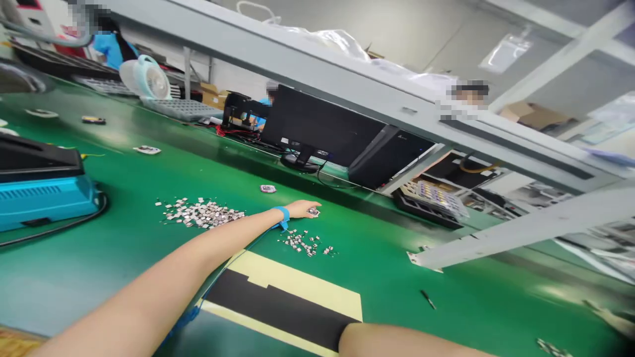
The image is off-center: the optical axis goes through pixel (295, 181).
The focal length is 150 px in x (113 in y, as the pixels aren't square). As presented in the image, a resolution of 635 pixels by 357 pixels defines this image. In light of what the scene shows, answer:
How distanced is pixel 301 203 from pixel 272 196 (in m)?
0.12

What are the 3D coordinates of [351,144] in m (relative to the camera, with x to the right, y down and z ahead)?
(0.246, -0.215, 0.672)

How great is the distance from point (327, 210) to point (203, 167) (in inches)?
17.24

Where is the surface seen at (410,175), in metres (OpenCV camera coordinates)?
(0.519, -0.035, 0.689)

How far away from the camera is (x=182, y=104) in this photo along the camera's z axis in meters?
0.81

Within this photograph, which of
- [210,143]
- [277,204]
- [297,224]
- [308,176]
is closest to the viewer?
[297,224]

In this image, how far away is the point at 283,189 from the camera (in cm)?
52.7

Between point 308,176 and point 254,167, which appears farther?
point 254,167

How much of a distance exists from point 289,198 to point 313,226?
14.8 centimetres

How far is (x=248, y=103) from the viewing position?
0.68 m

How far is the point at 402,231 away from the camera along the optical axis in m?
0.54

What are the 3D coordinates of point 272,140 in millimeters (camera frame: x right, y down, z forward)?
(-106, -250, 711)

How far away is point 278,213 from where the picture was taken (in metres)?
0.34

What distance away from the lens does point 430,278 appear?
41.6cm

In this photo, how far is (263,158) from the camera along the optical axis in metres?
0.78

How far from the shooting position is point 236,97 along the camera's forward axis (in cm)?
66.4

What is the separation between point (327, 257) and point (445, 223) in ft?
2.33

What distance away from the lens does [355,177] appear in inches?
29.26

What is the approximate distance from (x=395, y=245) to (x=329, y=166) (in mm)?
543

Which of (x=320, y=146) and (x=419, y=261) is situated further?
(x=320, y=146)

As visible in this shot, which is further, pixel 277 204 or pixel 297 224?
pixel 277 204

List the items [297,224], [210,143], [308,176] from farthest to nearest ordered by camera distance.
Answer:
1. [210,143]
2. [308,176]
3. [297,224]

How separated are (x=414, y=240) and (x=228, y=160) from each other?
0.94 metres
